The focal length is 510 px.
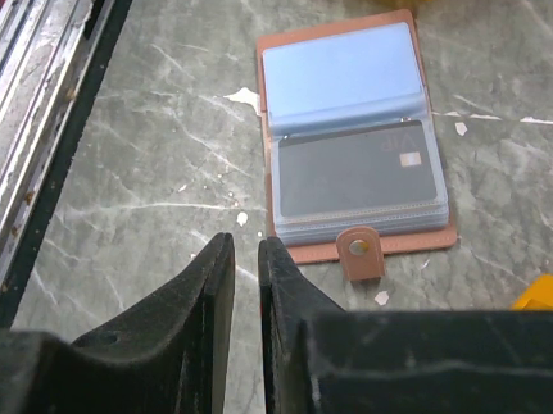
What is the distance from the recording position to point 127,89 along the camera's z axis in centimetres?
36.3

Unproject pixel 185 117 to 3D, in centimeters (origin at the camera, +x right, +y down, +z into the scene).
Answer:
(-6.3, -6.2, 34.4)

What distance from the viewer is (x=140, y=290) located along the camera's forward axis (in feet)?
1.013

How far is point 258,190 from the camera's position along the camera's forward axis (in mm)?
315

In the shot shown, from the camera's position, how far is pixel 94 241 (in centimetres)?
32.6

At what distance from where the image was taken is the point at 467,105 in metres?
0.305

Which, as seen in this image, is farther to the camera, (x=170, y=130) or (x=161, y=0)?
(x=161, y=0)

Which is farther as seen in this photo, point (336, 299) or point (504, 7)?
point (504, 7)

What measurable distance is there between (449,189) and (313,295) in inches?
8.47

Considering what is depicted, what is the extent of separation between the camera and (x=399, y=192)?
277 millimetres

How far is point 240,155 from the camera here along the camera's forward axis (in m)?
0.325

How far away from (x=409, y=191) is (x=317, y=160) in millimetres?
56

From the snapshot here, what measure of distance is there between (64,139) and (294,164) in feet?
0.588

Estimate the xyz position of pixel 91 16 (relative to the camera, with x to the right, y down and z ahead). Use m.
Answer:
(-0.150, -0.155, 0.396)

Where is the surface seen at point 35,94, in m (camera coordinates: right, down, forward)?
(-0.185, -0.087, 0.378)

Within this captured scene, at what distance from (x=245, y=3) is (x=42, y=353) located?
36.9 centimetres

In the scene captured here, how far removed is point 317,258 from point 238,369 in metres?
0.076

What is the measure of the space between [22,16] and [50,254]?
217 millimetres

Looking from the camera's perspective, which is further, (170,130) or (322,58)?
(170,130)

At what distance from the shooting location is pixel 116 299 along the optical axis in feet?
1.017

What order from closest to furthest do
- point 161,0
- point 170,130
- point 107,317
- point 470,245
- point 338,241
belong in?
point 338,241 → point 470,245 → point 107,317 → point 170,130 → point 161,0

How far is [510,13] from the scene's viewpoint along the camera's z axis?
0.320 metres

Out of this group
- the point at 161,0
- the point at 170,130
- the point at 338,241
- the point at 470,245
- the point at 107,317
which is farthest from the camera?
the point at 161,0
